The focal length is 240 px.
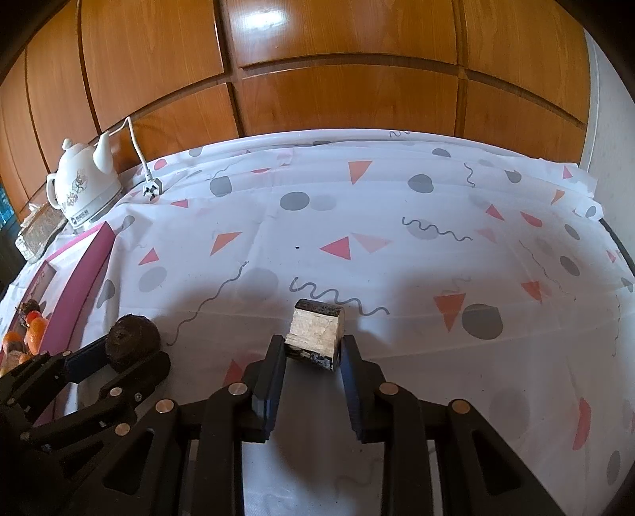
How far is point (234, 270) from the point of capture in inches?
7.30

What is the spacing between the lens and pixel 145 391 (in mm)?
97

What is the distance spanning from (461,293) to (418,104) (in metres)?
0.341

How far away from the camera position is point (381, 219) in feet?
0.703

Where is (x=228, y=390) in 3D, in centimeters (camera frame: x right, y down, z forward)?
(-2.9, 4.0, 7.5)

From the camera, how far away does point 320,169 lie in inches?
10.15

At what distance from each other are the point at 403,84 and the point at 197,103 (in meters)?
0.360

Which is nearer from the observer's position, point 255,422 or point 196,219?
point 255,422

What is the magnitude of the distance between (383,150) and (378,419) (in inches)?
13.41

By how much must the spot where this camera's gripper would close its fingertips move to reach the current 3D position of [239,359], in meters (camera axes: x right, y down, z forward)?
(-0.043, 0.011, 0.002)

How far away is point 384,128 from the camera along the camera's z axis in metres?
0.343

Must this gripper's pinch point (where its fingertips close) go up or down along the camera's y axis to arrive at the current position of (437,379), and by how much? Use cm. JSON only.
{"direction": "down", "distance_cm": 1.8}

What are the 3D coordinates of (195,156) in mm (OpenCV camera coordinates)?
(-207, -213, 359)

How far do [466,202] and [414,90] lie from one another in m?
0.230

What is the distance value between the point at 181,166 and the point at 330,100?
29.0 centimetres

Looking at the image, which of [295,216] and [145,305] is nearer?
[145,305]

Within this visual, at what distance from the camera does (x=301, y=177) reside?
0.264 m

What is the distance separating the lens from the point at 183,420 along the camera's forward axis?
6.3cm

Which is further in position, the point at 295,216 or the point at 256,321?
the point at 295,216

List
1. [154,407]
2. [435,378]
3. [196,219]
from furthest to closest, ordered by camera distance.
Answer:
[196,219]
[435,378]
[154,407]

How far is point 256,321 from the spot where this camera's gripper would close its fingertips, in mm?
43

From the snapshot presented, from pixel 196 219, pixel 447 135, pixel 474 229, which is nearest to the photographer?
pixel 474 229

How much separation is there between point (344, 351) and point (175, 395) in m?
0.100

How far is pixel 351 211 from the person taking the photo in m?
0.226

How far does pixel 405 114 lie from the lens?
31.8cm

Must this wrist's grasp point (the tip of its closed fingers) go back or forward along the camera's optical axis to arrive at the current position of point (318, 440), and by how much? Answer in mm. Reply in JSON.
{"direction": "back", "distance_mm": 33}

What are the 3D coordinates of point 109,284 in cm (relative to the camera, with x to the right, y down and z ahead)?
(-18.5, 0.7, 16.7)
